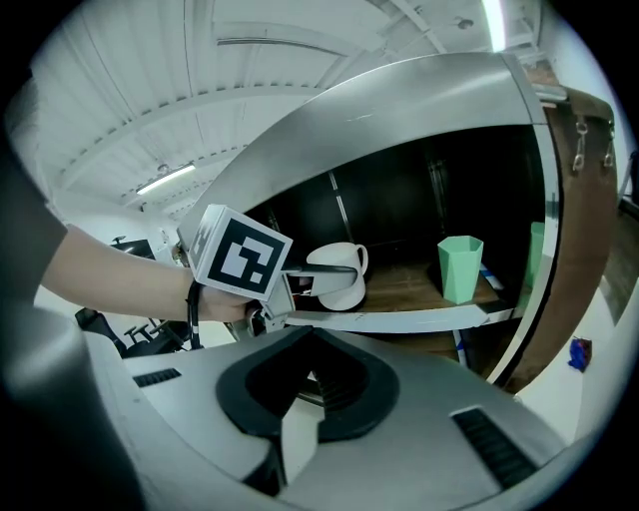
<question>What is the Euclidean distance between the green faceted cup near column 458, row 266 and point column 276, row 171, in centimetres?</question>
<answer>approx. 26.9 cm</answer>
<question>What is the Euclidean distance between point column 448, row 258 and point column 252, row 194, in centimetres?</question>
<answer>approx. 28.3 cm</answer>
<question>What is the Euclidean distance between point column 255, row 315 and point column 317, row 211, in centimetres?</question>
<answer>approx. 54.5 cm</answer>
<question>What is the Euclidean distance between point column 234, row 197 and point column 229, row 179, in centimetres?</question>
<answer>approx. 2.8 cm</answer>
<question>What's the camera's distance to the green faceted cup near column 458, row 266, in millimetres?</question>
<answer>approx. 164 mm</answer>
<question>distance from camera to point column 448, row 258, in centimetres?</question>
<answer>approx. 17.2 cm</answer>
